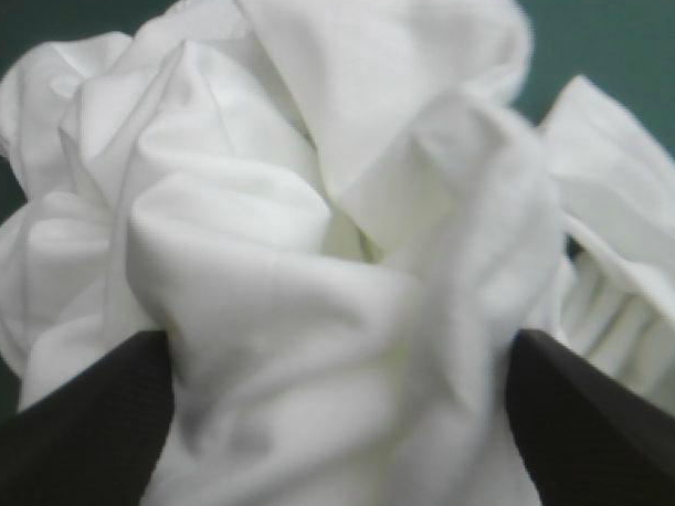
Need to know the nearer one: point (84,474) or point (583,191).
Point (84,474) is nearer the lens.

Where along the depth axis is point (554,85), counting from the camera? A rough figure will do.
Looks like 0.22m.

Depth to point (204,402), please. A rough figure will do.
About 0.12m.

At what distance from the camera does point (296,456) appear? A rough figure will do.
Depth: 0.11m.

Tell me if point (27,396) is beyond 0.06m from the camera.
yes

What's the camera's distance to point (664,438)? A rough figure will do.
Roughly 0.08m from the viewpoint.

How much distance lies between point (84,474) and point (664,438), point to point? A rough figure will do.
My estimate is 0.08m.

I want to know how far point (583,191) is from point (27,396). A rough figure will do.
Looks like 0.18m.

